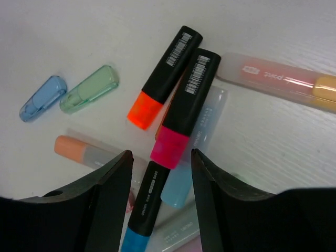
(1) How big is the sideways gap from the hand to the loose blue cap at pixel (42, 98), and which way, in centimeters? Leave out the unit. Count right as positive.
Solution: -15.0
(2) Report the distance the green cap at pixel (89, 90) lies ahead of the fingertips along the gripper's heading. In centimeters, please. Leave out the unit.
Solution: 9.7
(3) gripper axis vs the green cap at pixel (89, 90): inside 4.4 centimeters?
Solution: No
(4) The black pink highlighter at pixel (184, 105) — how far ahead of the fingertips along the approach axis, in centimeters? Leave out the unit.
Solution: 4.5
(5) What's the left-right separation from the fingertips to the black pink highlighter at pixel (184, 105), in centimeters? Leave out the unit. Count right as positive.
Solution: +1.8
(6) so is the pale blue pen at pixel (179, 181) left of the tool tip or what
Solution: No
